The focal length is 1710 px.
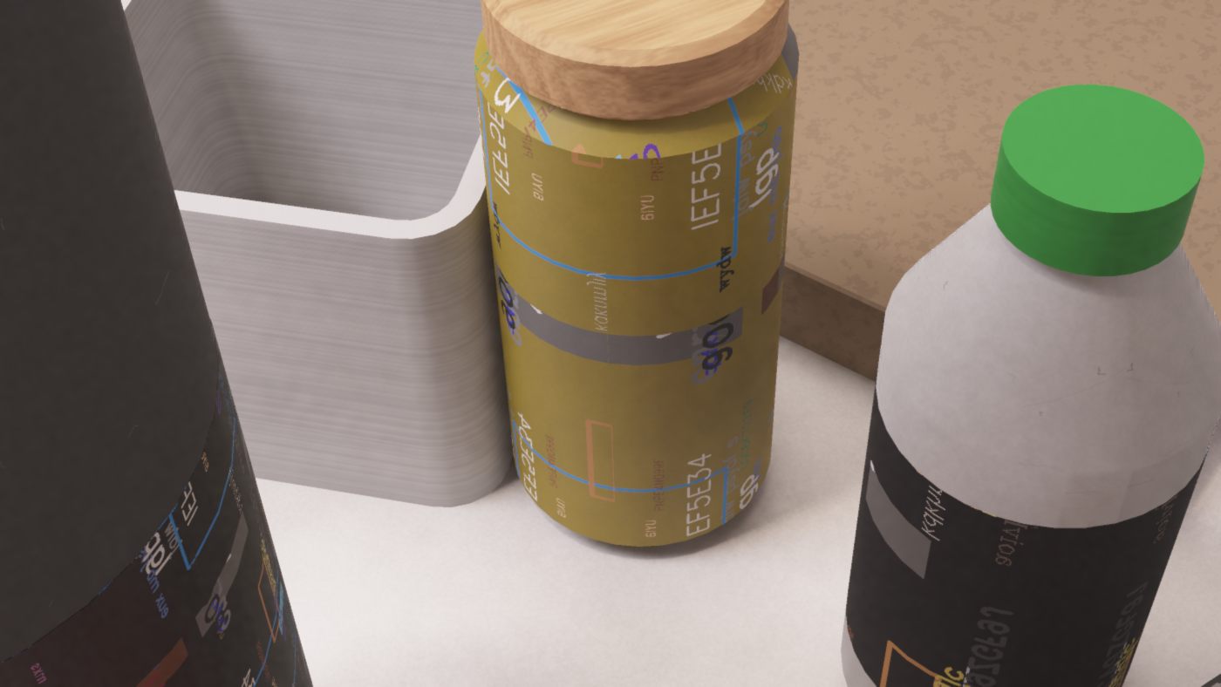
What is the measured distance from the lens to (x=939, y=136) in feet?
1.442

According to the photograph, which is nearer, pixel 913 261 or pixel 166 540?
pixel 166 540

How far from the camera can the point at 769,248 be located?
1.082 ft

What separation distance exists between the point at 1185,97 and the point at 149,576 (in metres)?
0.336

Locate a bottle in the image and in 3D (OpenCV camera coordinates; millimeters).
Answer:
(1039, 411), at (67, 11, 269)

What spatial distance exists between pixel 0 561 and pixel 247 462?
0.055 meters

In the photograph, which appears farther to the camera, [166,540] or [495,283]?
[495,283]

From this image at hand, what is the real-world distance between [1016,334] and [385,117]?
0.686ft

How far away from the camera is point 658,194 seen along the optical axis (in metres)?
0.302

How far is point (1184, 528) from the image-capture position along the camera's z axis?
38.4cm

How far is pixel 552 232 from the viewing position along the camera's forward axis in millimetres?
314

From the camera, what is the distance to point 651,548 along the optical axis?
0.384m

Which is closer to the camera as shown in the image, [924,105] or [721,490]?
[721,490]

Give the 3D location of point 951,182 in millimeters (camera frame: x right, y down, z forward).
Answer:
(85, -40, 427)

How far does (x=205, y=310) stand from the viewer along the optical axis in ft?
0.694

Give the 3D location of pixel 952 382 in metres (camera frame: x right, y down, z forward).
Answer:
(0.055, 0.006, 0.276)

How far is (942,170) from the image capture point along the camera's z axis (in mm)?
430

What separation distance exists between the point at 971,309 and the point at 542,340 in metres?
0.097
